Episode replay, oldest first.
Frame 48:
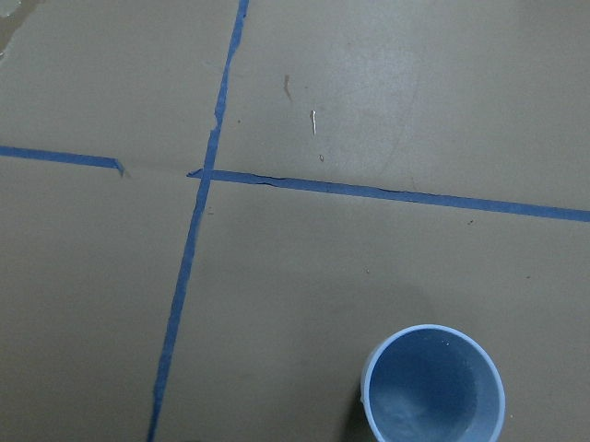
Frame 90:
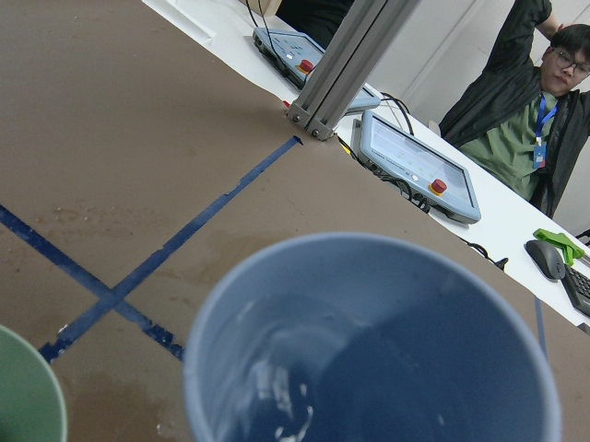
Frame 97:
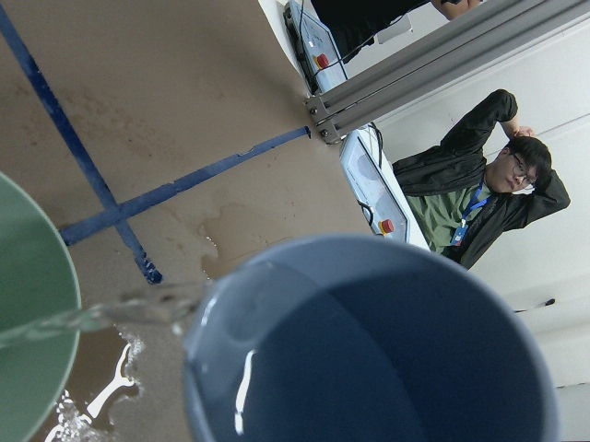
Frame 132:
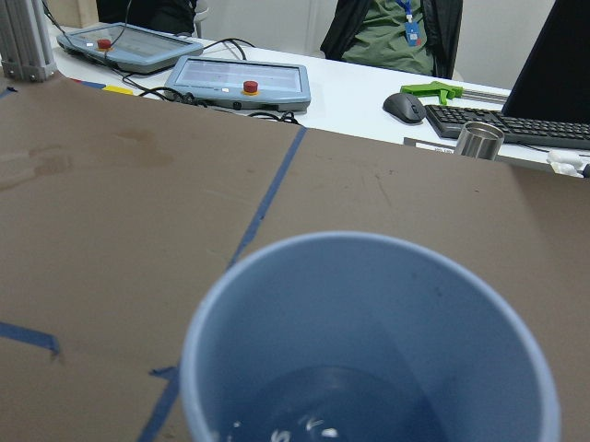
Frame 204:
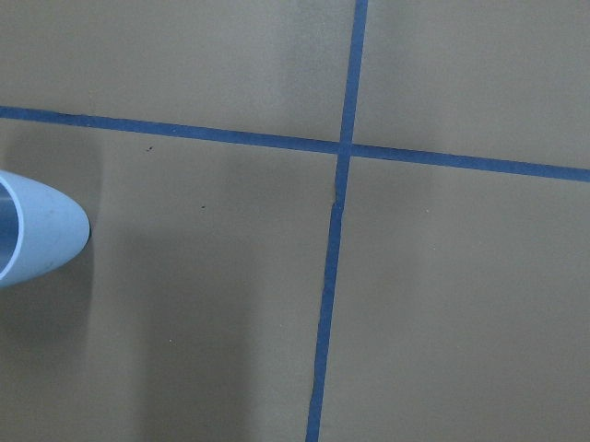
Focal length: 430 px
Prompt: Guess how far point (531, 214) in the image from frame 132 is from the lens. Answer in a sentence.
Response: The z-distance from the camera to point (531, 214) in the image from frame 132 is 46.8 centimeters.

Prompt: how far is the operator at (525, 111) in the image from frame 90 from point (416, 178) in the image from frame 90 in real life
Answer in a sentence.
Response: The real-world distance between point (416, 178) in the image from frame 90 and the operator at (525, 111) in the image from frame 90 is approximately 99.0 centimeters.

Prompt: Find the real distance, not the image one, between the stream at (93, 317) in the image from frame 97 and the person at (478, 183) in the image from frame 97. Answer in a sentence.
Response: The stream at (93, 317) in the image from frame 97 and the person at (478, 183) in the image from frame 97 sit about 175.1 centimeters from each other.

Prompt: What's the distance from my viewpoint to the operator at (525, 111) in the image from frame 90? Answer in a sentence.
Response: From where the picture was taken, the operator at (525, 111) in the image from frame 90 is about 157.3 centimeters away.

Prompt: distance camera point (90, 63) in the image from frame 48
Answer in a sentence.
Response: The camera sees point (90, 63) in the image from frame 48 at a depth of 43.5 centimeters.

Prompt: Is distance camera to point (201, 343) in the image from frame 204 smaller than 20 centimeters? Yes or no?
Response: no

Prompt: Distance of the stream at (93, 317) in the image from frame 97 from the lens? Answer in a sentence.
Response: The camera is separated from the stream at (93, 317) in the image from frame 97 by 22.2 centimeters.

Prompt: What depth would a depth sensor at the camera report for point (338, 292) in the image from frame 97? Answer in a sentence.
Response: From where the picture was taken, point (338, 292) in the image from frame 97 is about 18.9 centimeters away.

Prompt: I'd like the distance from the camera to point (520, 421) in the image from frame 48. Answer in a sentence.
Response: The distance between the lens and point (520, 421) in the image from frame 48 is 32.9 centimeters.

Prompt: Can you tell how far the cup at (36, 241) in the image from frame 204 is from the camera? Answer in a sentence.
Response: From the look of it, the cup at (36, 241) in the image from frame 204 is 26.1 centimeters from the camera.

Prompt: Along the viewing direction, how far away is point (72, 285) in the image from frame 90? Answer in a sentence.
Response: The picture puts point (72, 285) in the image from frame 90 at a depth of 27.6 centimeters.

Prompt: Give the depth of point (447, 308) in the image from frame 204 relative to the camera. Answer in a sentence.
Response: Point (447, 308) in the image from frame 204 is at a depth of 34.8 centimeters.

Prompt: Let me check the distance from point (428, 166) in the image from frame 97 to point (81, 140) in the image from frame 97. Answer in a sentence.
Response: The vector from point (428, 166) in the image from frame 97 to point (81, 140) in the image from frame 97 has a length of 163.6 centimeters.

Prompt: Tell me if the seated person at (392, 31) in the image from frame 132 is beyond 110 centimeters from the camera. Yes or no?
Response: yes

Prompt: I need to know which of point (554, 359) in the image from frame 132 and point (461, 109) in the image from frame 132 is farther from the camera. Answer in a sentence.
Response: Between point (554, 359) in the image from frame 132 and point (461, 109) in the image from frame 132, the greater distance from the camera belongs to point (461, 109) in the image from frame 132.

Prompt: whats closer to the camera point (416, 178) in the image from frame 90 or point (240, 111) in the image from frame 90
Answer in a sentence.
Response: Between point (416, 178) in the image from frame 90 and point (240, 111) in the image from frame 90, the one that comes first in depth is point (240, 111) in the image from frame 90.

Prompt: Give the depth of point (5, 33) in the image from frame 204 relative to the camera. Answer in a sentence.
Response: From where the picture was taken, point (5, 33) in the image from frame 204 is about 35.3 centimeters away.

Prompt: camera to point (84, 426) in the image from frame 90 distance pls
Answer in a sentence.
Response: Point (84, 426) in the image from frame 90 has a depth from the camera of 22.7 centimeters.

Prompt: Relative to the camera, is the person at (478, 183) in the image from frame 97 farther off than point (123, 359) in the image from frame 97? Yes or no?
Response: yes

